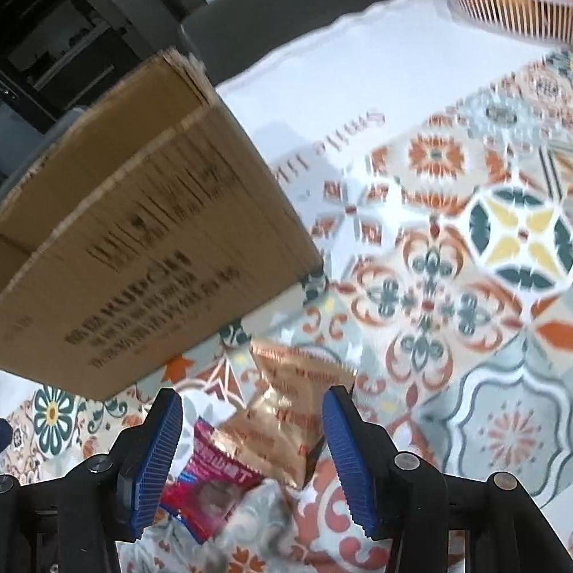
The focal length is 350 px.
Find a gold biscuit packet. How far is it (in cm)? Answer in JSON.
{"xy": [278, 435], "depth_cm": 18.6}
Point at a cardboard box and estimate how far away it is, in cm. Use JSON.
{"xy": [152, 227], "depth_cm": 17.0}
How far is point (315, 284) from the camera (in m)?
0.250
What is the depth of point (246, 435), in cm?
19.9
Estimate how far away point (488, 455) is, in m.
0.151
